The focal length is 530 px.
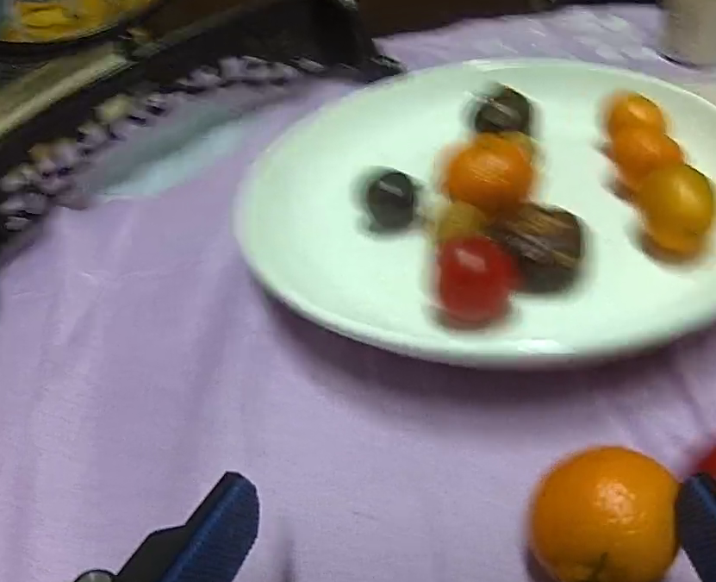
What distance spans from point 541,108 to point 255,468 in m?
0.266

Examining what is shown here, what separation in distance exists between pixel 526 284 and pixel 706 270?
7.6 cm

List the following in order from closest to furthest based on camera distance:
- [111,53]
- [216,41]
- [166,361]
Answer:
[166,361] < [216,41] < [111,53]

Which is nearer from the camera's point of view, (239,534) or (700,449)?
(239,534)

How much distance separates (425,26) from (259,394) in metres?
1.022

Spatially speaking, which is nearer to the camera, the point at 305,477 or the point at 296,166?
the point at 305,477

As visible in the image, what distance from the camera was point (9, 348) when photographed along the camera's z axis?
285 mm

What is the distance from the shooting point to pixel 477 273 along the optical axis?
0.175m

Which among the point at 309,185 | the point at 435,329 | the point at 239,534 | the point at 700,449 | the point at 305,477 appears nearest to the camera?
the point at 239,534

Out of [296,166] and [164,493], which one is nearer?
[164,493]

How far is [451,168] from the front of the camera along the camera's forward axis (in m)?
0.223

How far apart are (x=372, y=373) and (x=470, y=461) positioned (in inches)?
2.05

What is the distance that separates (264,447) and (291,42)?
14.46 inches

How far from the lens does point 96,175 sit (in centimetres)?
40.5

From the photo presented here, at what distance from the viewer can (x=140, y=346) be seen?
24.1cm

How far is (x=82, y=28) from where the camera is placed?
327 mm

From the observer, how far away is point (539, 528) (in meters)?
0.112

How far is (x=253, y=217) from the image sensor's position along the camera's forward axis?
234mm

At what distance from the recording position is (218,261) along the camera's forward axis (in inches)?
11.05

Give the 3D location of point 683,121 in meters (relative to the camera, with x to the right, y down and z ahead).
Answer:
(0.178, -0.101, 0.247)

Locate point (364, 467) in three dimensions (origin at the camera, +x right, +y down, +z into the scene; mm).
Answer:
(1, 57, 165)

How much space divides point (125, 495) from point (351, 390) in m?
0.098

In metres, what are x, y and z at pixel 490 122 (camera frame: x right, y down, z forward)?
(0.071, -0.095, 0.279)
